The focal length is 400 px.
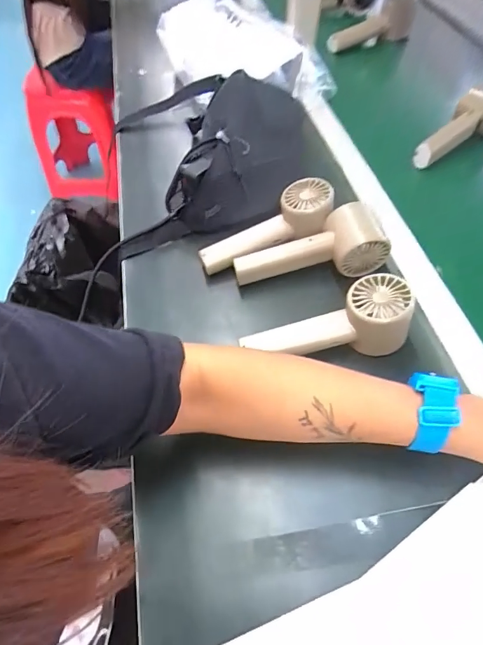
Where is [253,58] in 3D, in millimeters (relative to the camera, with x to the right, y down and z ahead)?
(16, -462, 753)

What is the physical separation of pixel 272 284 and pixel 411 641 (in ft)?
1.197

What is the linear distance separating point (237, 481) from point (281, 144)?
502mm

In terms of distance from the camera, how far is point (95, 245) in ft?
2.657

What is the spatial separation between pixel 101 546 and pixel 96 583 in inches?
0.74

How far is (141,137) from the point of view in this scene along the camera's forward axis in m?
0.716

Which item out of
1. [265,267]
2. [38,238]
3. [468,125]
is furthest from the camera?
[38,238]

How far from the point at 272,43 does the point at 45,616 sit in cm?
82.1

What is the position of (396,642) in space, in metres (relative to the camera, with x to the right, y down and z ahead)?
(0.104, 0.217, 0.264)

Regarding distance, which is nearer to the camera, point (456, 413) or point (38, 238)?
point (456, 413)

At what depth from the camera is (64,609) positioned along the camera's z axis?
0.588ft

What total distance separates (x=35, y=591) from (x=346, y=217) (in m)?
0.419

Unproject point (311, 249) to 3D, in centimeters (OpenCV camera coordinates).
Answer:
(7.3, -7.7, 44.7)

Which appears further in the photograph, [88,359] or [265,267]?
[265,267]

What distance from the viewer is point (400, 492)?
1.068 ft

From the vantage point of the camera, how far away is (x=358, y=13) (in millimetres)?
875

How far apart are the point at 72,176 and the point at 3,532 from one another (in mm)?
1779

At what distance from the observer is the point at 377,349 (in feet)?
1.295

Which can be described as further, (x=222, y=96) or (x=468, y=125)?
(x=222, y=96)

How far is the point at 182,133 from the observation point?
28.56 inches

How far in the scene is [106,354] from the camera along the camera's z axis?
0.229 meters

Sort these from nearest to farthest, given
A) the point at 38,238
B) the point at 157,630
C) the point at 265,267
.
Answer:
the point at 157,630 → the point at 265,267 → the point at 38,238

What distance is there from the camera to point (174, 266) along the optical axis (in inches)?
20.88
